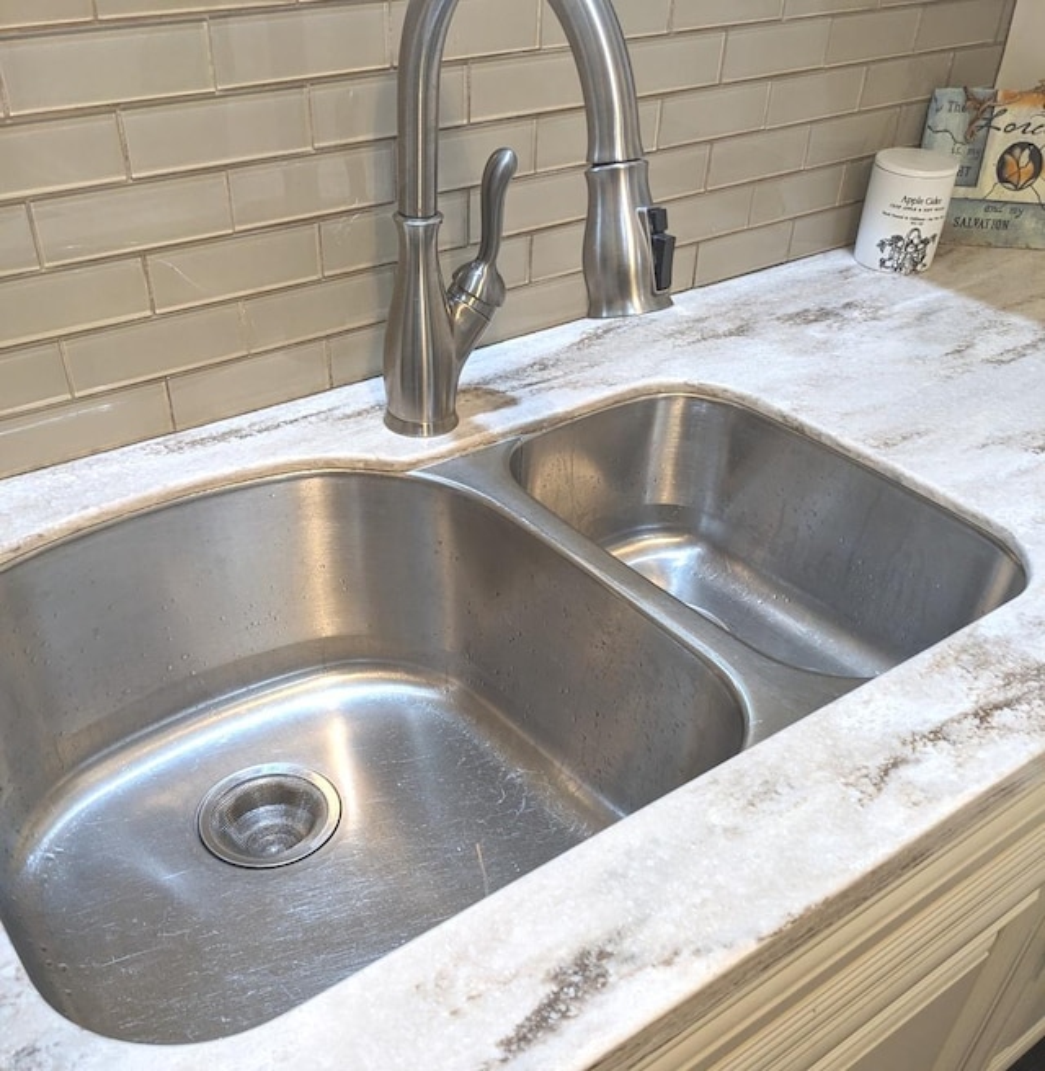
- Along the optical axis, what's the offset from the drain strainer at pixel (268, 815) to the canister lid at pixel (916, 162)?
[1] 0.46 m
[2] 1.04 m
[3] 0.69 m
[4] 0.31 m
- 4
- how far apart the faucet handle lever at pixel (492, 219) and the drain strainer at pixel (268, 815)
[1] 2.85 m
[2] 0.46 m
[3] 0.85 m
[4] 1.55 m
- 2
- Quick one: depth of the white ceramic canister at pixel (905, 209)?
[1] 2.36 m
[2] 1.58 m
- 2
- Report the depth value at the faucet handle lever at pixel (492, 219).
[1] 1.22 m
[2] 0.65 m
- 1
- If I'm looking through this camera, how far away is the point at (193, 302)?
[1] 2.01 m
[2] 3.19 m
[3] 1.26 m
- 3
